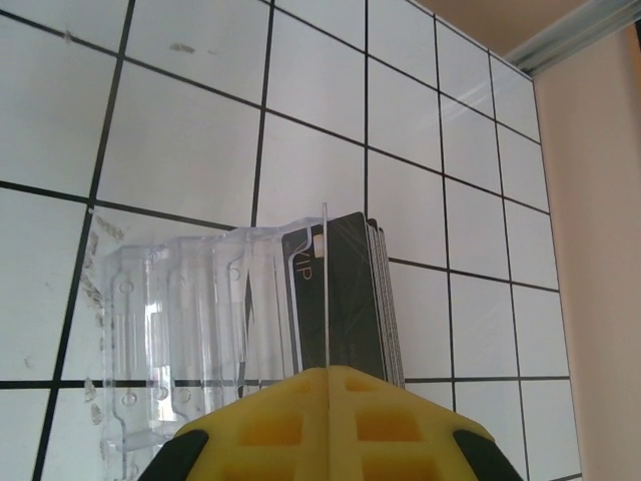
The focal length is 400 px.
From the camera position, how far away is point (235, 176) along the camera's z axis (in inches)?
10.93

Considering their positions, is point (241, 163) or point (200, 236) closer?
point (200, 236)

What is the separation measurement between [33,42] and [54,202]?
0.096 meters

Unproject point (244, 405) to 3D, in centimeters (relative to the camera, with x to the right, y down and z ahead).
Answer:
(-1.4, 3.0, 7.3)

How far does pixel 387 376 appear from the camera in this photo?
0.531ft

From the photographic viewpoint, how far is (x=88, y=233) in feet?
0.726

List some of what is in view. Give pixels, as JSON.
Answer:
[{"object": "clear tray", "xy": [160, 331]}]

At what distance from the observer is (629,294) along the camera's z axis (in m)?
0.440

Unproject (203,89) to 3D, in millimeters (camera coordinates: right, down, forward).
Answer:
(-82, -109, 278)

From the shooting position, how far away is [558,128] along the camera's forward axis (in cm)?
53.9

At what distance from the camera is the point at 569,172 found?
516mm

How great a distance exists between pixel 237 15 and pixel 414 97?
189mm

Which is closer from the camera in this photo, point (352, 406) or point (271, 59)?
point (352, 406)

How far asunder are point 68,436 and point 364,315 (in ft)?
0.534

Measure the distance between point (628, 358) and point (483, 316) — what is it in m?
0.189

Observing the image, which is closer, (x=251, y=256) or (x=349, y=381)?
(x=349, y=381)

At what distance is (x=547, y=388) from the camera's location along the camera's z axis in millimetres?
423

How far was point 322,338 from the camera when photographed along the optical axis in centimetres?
18.4
